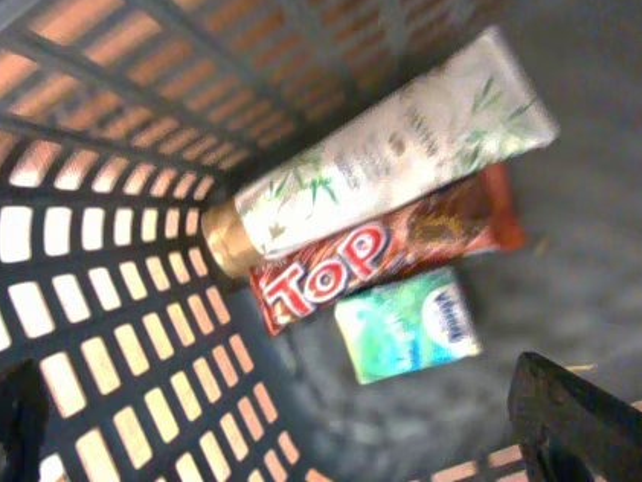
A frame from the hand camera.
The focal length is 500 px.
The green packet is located 211mm from the end effector's fingertips.
